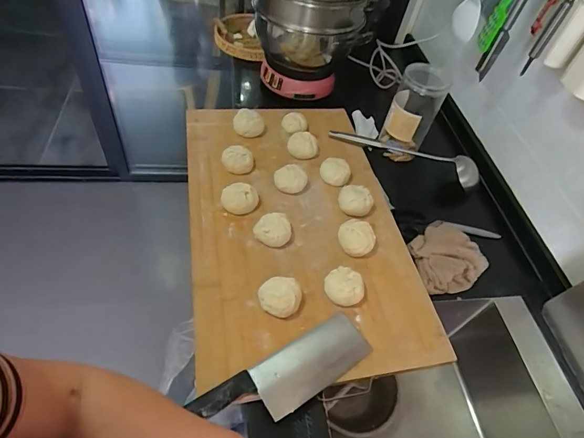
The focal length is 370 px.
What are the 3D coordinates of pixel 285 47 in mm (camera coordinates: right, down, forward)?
(-16, -413, 897)

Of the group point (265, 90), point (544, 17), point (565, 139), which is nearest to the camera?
point (544, 17)

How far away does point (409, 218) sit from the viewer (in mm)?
766

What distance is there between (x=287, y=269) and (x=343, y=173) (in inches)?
9.47

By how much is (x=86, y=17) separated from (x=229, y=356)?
3.987ft

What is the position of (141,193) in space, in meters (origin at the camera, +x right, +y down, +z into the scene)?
(-0.667, -0.113, 1.650)

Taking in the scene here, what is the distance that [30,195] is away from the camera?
163.4 centimetres

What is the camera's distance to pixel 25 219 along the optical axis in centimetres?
164.4

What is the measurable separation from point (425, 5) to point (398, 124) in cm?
58.4

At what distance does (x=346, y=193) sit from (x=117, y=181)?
1.290 metres

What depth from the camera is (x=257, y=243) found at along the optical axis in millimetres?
663

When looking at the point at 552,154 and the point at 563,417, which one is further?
the point at 552,154

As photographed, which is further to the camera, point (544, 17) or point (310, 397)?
point (544, 17)

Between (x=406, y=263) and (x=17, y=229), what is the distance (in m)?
1.724

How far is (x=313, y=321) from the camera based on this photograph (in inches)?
23.05

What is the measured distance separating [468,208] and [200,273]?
23.74 inches

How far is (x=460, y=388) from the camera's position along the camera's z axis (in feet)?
2.402

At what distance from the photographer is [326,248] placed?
68.1 centimetres

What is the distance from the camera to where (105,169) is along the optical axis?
1.656m

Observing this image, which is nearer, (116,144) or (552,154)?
(552,154)

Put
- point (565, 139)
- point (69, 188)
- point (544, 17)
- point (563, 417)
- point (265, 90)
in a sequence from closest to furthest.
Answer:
point (563, 417) < point (544, 17) < point (565, 139) < point (265, 90) < point (69, 188)

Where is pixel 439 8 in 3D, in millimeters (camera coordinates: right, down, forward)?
(454, -650, 1147)

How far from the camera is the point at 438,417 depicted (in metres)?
0.705
